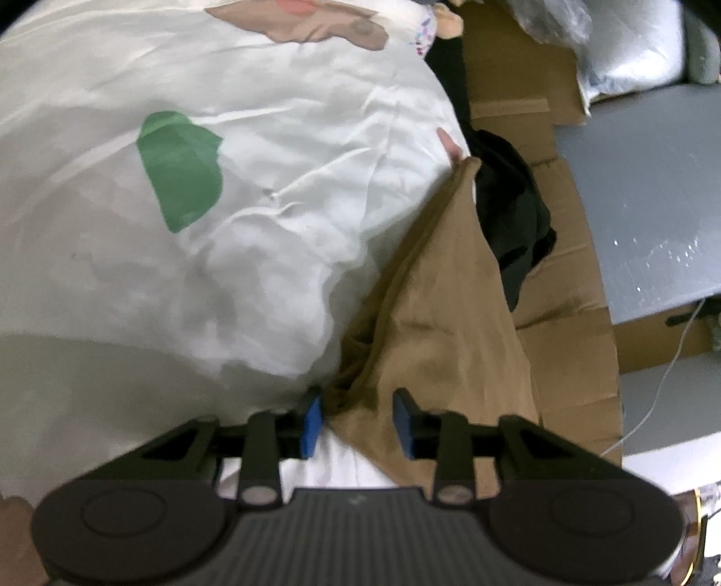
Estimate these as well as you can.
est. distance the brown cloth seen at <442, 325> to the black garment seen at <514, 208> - 27.6 centimetres
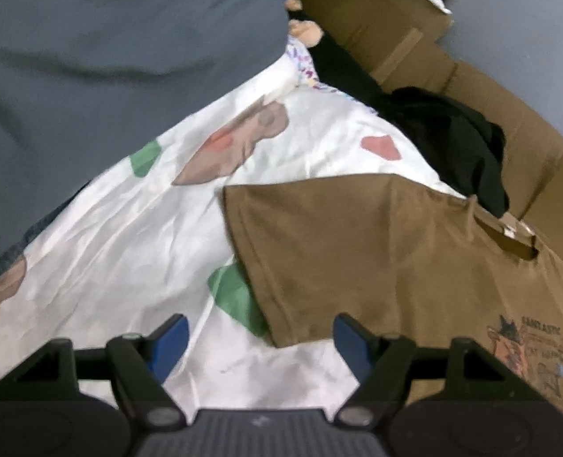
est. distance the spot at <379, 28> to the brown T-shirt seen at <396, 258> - 47.7 centimetres
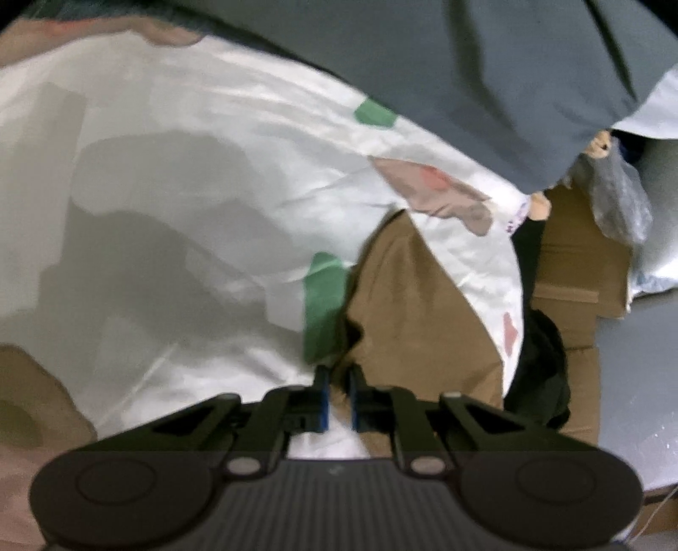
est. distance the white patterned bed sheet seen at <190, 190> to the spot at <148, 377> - 9.0 centimetres
